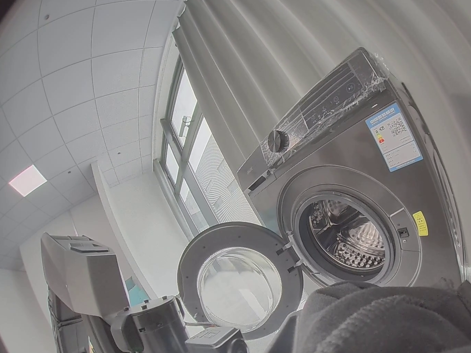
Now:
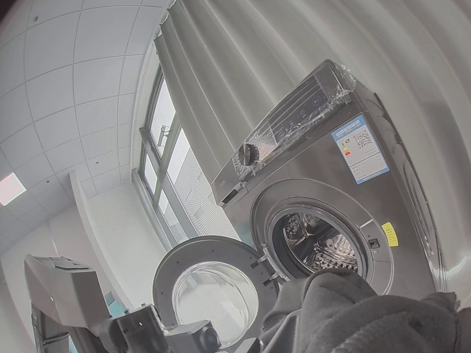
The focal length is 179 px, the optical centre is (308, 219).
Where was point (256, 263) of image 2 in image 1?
[282, 250]
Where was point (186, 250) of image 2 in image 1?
[213, 235]
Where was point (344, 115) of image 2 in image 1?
[378, 103]
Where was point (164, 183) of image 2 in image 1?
[186, 172]
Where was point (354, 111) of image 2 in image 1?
[389, 98]
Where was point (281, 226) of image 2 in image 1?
[308, 213]
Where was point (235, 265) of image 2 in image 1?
[261, 251]
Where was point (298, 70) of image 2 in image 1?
[323, 59]
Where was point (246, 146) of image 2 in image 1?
[276, 133]
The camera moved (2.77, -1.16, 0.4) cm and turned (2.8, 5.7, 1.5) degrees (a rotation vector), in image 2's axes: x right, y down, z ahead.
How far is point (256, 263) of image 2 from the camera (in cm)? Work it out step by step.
Match in image 1: (282, 250)
Lens distortion: small
Without the rotation = (282, 250) rotated by (-2.8, -5.7, -1.5) degrees = (264, 261)
Shift in x = 264 - 256 = 8 px, too small to triangulate
Estimated depth ≈ 59.4 cm
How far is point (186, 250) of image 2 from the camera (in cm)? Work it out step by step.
Match in image 1: (213, 235)
Lens distortion: too large to triangulate
Estimated depth ≈ 52.5 cm
